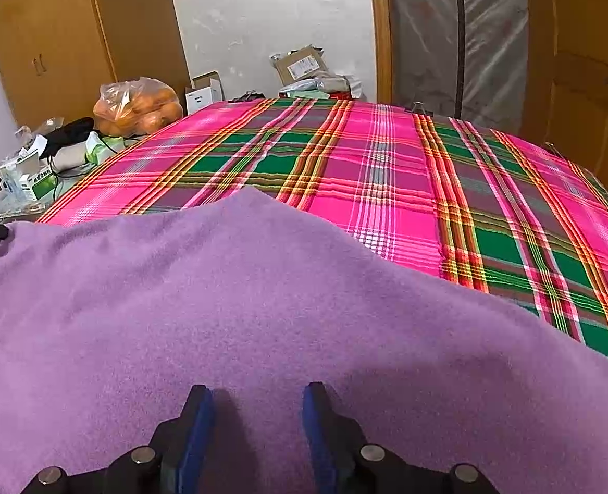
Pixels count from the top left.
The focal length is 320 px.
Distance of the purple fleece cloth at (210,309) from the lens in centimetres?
15.0

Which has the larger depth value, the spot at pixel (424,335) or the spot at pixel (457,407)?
spot at pixel (424,335)

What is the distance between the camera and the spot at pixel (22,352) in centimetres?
13.0

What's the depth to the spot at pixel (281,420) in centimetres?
11.1

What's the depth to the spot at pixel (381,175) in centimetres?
28.4

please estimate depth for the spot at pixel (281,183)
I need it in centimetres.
27.7

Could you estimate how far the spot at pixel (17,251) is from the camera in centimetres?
18.6

